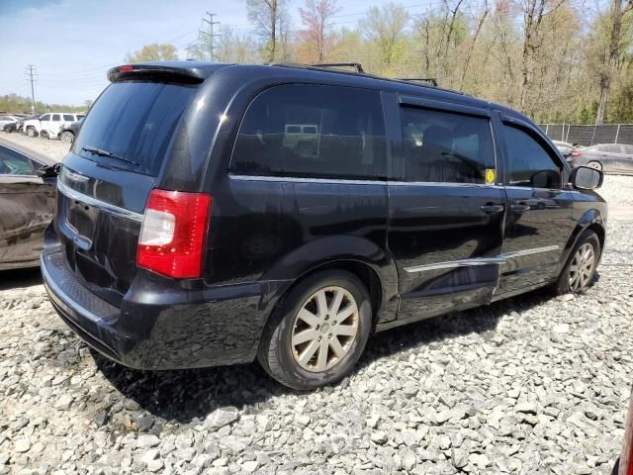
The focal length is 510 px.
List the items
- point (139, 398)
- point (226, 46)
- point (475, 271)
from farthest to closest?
point (226, 46)
point (475, 271)
point (139, 398)

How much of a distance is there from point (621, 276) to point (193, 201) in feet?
18.2

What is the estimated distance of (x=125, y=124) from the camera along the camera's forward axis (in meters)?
2.83

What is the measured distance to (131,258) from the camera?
249cm

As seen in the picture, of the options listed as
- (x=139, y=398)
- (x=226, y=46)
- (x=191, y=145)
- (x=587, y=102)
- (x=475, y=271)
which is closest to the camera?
(x=191, y=145)

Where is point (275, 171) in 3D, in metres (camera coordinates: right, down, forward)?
(-0.21, -0.34, 2.66)

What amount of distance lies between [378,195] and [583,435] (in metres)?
1.77

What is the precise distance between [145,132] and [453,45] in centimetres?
3513

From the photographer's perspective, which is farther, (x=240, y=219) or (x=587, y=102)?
(x=587, y=102)

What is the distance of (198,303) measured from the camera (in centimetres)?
246

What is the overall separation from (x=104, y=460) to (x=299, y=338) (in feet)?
3.77

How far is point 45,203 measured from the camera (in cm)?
490

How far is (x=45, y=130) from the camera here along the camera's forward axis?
35000mm

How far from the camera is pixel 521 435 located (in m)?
2.83

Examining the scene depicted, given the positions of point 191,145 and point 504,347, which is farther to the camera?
point 504,347

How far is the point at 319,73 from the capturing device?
9.71 ft

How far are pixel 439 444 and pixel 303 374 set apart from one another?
0.84 metres

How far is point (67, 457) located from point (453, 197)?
2.73 metres

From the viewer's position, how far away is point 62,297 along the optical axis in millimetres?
2834

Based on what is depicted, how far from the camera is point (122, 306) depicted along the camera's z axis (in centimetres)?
248

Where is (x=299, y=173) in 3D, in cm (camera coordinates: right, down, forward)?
(-9, -34, 275)

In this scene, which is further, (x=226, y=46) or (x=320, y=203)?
(x=226, y=46)

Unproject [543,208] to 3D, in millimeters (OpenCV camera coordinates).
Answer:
(1921, -247, 4332)
